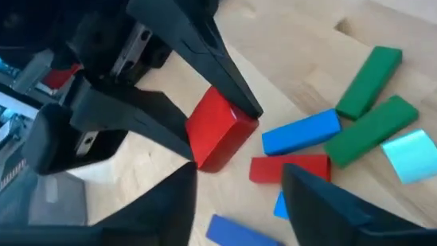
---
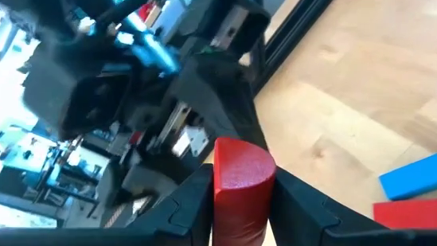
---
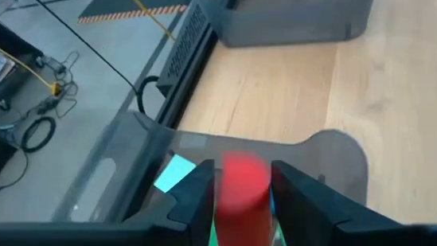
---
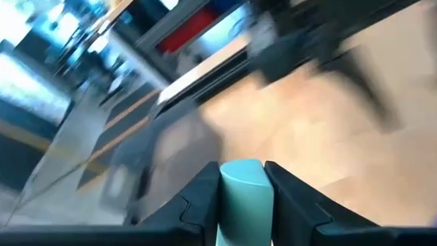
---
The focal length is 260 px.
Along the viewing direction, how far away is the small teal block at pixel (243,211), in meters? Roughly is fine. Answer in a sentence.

The estimated depth of the small teal block at pixel (243,211) from the camera is 0.08 m.

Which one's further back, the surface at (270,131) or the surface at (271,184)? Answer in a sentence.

Depth comparison of the surface at (270,131) and the surface at (271,184): the farther is the surface at (270,131).

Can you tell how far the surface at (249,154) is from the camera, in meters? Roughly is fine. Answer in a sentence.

Relative to the camera, the surface at (249,154) sits at a depth of 0.38 m.

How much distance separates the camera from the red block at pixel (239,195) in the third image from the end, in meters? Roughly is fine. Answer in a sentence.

The distance between the lens and the red block at pixel (239,195) in the third image from the end is 0.08 m.

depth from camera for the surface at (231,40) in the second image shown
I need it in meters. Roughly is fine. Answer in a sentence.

The distance from the camera to the surface at (231,40) in the second image shown is 0.16 m.

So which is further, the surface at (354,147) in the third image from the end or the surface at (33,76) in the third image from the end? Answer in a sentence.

Checking the surface at (354,147) in the third image from the end against the surface at (33,76) in the third image from the end, the farther from the camera turns out to be the surface at (354,147) in the third image from the end.

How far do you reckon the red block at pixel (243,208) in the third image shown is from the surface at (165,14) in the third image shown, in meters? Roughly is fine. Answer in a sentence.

The Euclidean distance from the red block at pixel (243,208) in the third image shown to the surface at (165,14) in the third image shown measures 2.36 m.

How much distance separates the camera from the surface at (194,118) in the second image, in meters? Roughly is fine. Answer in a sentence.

The surface at (194,118) in the second image is at a depth of 0.18 m.

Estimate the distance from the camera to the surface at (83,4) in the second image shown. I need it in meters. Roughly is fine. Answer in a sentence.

The depth of the surface at (83,4) in the second image shown is 0.17 m.

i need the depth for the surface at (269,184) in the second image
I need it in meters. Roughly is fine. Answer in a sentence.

The camera sees the surface at (269,184) in the second image at a depth of 0.09 m.

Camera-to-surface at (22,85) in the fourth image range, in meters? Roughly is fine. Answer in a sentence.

Along the camera's viewing axis, the surface at (22,85) in the fourth image is 3.97 m out.

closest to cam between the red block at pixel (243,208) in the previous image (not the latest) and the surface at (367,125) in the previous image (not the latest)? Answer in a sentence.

Of the surface at (367,125) in the previous image (not the latest) and the red block at pixel (243,208) in the previous image (not the latest), the one nearer the lens is the red block at pixel (243,208) in the previous image (not the latest).

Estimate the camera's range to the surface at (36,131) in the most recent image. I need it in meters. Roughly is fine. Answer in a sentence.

The estimated depth of the surface at (36,131) in the most recent image from the camera is 4.02 m.

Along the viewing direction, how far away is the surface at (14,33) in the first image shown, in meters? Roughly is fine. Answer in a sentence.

The surface at (14,33) in the first image shown sits 0.11 m from the camera.

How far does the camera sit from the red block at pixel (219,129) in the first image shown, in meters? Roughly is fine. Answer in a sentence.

The red block at pixel (219,129) in the first image shown lies at roughly 0.11 m from the camera.

